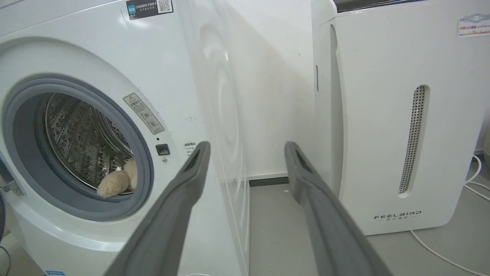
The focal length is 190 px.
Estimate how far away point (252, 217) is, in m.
0.787
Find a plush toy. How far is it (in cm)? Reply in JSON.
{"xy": [115, 183], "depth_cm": 50.0}
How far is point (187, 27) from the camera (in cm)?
27.8
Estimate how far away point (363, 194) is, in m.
0.536
